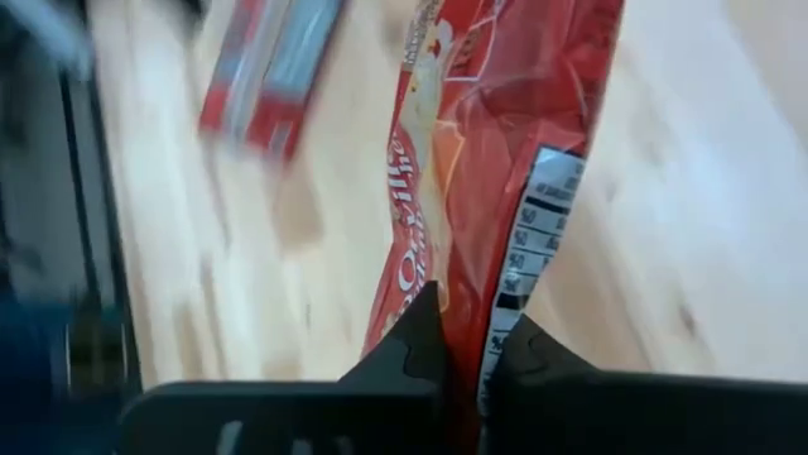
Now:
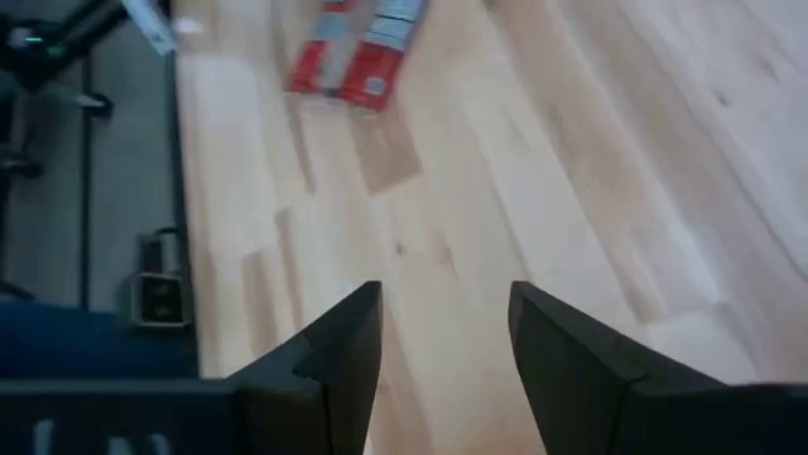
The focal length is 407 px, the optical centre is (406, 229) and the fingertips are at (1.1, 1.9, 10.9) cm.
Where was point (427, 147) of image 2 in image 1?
[331, 205]
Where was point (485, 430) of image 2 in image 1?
out of view
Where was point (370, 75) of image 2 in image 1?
[275, 123]
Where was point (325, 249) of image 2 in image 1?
[244, 310]
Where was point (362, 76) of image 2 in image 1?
[268, 124]
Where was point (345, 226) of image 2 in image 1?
[260, 286]
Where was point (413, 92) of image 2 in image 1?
[319, 144]
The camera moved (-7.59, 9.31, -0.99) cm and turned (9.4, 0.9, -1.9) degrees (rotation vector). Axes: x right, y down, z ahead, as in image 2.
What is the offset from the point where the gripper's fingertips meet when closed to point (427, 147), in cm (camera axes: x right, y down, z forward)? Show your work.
Match in image 1: (331, 205)
Lens distortion: small
Without the rotation = (331, 205) rotated by (-9.4, -0.9, 1.9) degrees = (324, 269)
Shift in y = 269 − 147 = 122 px
Pixels from centre = 269 − 229 = 40 px
Depth = (focal length × move down − pixels from centre × move ahead) / shift = (407 × 9.31 − 40 × (-0.99)) / 122 = (3789.17 − (-39.6)) / 122 = 3828.77 / 122 = 31.4 cm
Right of the camera = (x − centre x) × depth / focal length = (427 − 406) × 31.4 / 407 = 1.6 cm
Down from the camera = (y − centre y) × depth / focal length = (147 − 229) × 31.4 / 407 = -6.3 cm
Offset = (right, down, depth) − fingertips = (1.6, -6.3, 31.4) − (1.1, 1.9, 10.9) = (0.5, -8.2, 20.5) cm
If I closed now, would that point be between the fingertips? no
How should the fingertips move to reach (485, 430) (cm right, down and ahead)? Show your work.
Match in image 1: out of view, so can't triangulate
Depth ≈ 24.1 cm
Right of the camera = (x − centre x) × depth / focal length = (485 − 406) × 24.1 / 407 = 4.7 cm
Down from the camera = (y − centre y) × depth / focal length = (430 − 229) × 24.1 / 407 = 11.9 cm
Offset = (right, down, depth) − fingertips = (4.7, 11.9, 24.1) − (1.1, 1.9, 10.9) = (3.6, 10.0, 13.2) cm
If I closed now, would that point be between the fingertips? no
